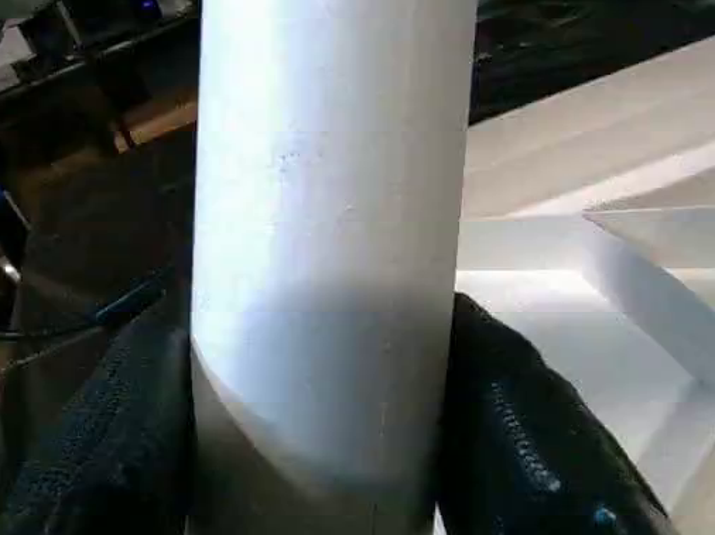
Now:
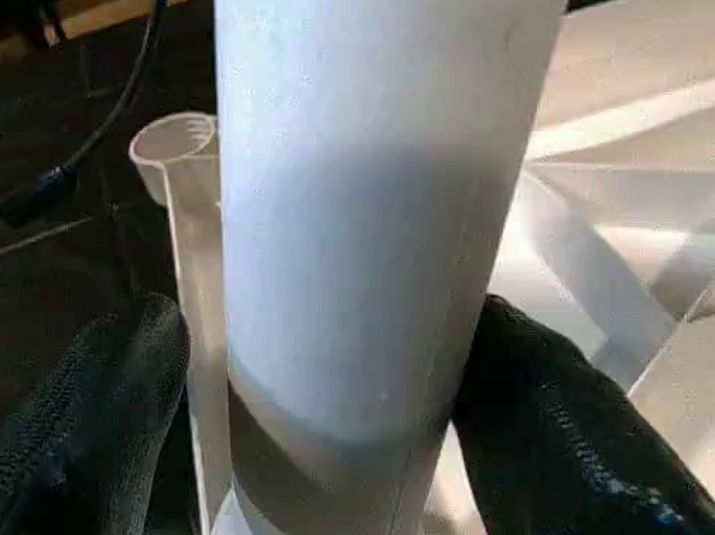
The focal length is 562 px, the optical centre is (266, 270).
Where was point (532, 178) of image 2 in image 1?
[588, 227]
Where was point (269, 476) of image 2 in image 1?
on the gripper
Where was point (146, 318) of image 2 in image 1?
on the gripper
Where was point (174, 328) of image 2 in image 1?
on the gripper
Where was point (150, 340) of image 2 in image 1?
on the gripper
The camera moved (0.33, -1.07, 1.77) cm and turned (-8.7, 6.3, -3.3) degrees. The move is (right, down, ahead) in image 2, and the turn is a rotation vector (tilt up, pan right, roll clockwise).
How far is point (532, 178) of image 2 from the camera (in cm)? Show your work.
Same point in image 1: (588, 227)
Lens distortion: small
Without the rotation = (588, 227) rotated by (8.7, -6.3, 3.3) degrees = (520, 161)
Parallax in y = 161 - 178 = -17 px
Pixels from centre = 161 - 270 = -109 px
Depth = (focal length * move down - pixels from centre * move ahead) / parallax = (562 * (-1.07) - (-109) * 1.77) / (-17) = (-601.34 - (-192.93)) / (-17) = -408.41 / (-17) = 24.0 cm
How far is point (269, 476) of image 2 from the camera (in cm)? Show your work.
Same point in image 1: it moves with the camera, so can't triangulate
Depth: about 8.6 cm
